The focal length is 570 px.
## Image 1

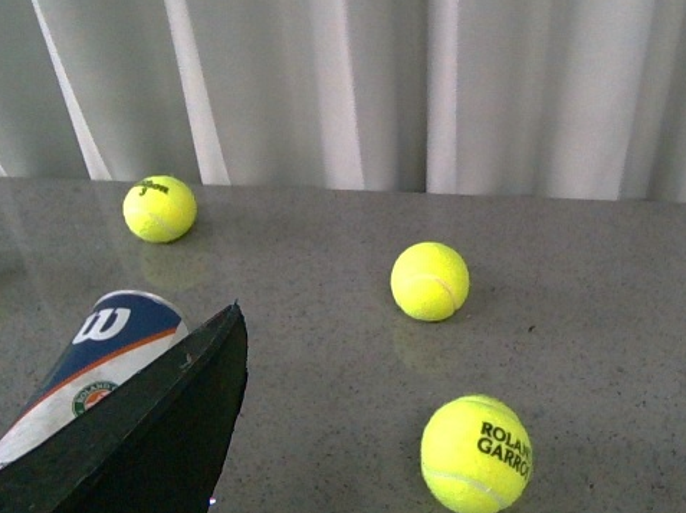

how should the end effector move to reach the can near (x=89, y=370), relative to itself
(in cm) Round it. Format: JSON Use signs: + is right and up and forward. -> {"right_cm": -22, "up_cm": -20, "forward_cm": 18}
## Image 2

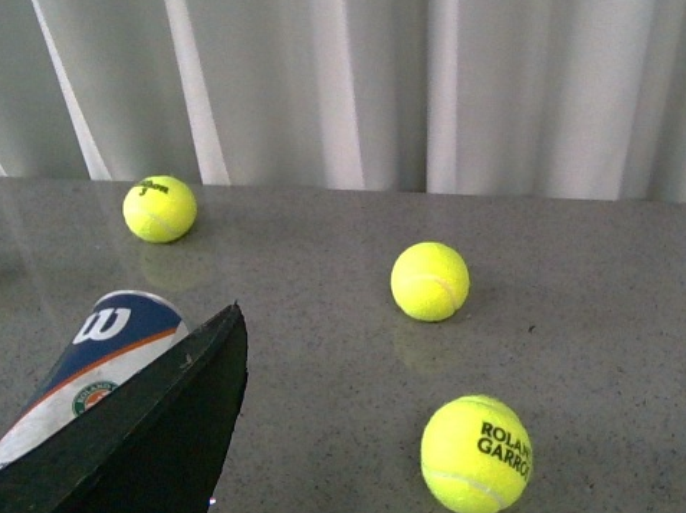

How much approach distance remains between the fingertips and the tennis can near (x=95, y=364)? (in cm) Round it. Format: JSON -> {"answer_cm": 18}
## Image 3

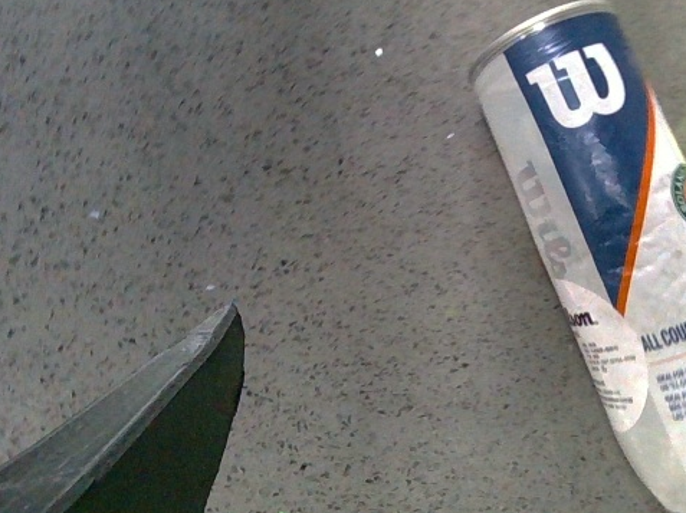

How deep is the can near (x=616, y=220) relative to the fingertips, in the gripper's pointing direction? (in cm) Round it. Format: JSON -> {"answer_cm": 12}
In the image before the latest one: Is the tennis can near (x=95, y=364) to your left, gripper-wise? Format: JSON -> {"answer": true}
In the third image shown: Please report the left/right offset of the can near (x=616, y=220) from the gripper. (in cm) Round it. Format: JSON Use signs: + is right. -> {"right_cm": 7}
